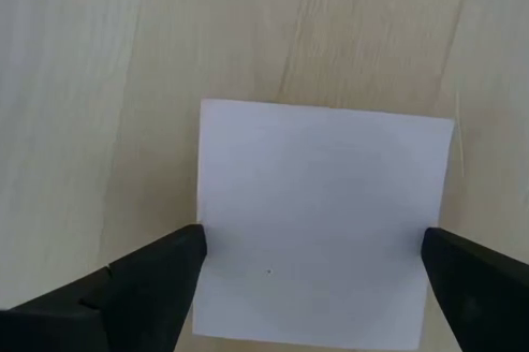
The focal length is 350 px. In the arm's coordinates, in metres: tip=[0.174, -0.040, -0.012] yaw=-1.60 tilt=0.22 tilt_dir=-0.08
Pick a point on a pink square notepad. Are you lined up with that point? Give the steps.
Pink square notepad: pixel (322, 213)
Where the gripper would land: (313, 245)
Error right in the image ≈ 0.002 m
Error up in the image ≈ 0.011 m
Image right, in the arm's axes = (cos(yaw), sin(yaw)) = (cos(-1.60), sin(-1.60)) = (-0.029, -1.000)
Image up, in the arm's axes = (-sin(yaw), cos(yaw)) = (1.000, -0.029)
Move = error right × image right + error up × image up = 0.002 × (-0.029, -1.000) + 0.011 × (1.000, -0.029) = (0.011, -0.002) m
New position = tip + move = (0.174, -0.040) + (0.011, -0.002) = (0.185, -0.042) m
Distance to move = √(0.011² + (-0.002)²) = 0.011 m
Lined up (within 0.02 m)? 0.011 < 0.02, so yes
